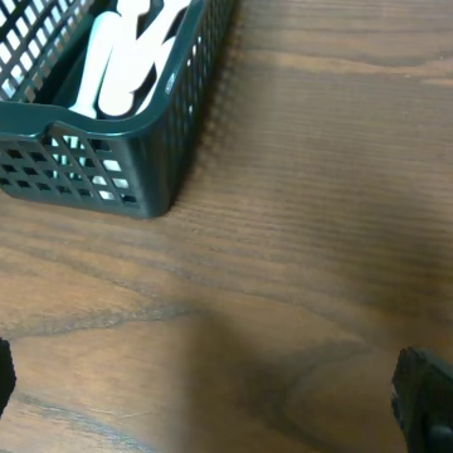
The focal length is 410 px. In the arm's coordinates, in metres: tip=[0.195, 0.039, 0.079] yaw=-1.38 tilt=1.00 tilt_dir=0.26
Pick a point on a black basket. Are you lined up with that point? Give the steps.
Black basket: pixel (62, 157)
Where the gripper would land if lowered straight down: (224, 423)
Offset right in the image ≈ -0.065 m
Offset up in the image ≈ 0.098 m
Image right, in the arm's axes = (cos(yaw), sin(yaw)) = (cos(-1.38), sin(-1.38)) = (0.190, -0.982)
Image up, in the arm's axes = (-sin(yaw), cos(yaw)) = (0.982, 0.190)
Move = offset right × image right + offset up × image up = -0.065 × (0.190, -0.982) + 0.098 × (0.982, 0.190) = (0.084, 0.082) m
Goal = tip + move = (0.195, 0.039) + (0.084, 0.082) = (0.279, 0.121) m
Distance to move = √(0.084² + 0.082²) = 0.117 m
Lined up (within 0.02 m)? 0.117 ≥ 0.02, so no
